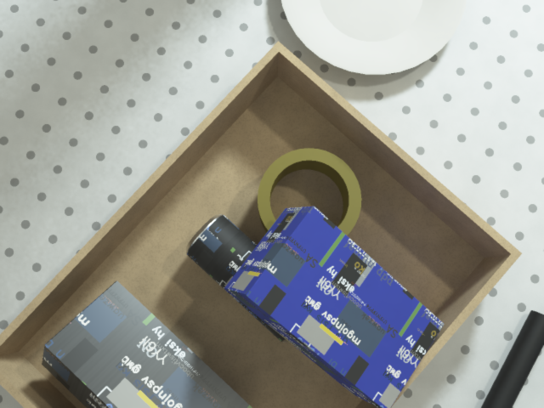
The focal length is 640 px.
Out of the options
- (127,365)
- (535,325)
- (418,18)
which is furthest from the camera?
(418,18)

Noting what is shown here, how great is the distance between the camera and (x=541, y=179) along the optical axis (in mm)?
665

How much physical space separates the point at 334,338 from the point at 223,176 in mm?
217

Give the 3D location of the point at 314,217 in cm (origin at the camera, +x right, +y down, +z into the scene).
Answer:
(3.5, 1.1, 52.8)

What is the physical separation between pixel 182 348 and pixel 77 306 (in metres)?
0.131

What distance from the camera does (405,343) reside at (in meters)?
0.555

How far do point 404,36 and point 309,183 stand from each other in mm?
188

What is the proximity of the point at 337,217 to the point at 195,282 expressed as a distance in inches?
6.29

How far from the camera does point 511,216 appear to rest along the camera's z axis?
0.660 m

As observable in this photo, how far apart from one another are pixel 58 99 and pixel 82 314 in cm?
24.0

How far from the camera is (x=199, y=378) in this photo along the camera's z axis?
1.888ft

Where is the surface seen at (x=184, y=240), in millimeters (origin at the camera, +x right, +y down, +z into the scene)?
(-90, 38, 651)

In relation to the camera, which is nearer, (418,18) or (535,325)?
(535,325)

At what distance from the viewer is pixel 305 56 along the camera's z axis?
681 mm

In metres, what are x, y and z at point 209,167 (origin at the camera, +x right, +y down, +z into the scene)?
(-0.065, -0.038, 0.661)

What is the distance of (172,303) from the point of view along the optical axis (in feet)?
2.108

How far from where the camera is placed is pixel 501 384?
61.6cm

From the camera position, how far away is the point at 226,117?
0.626 metres

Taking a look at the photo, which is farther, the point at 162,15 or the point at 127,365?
the point at 162,15

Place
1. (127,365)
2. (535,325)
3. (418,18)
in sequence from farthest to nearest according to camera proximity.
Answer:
(418,18), (535,325), (127,365)

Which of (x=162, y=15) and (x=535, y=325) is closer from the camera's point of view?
(x=535, y=325)

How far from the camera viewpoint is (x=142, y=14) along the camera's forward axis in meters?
0.686

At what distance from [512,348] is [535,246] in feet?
0.354
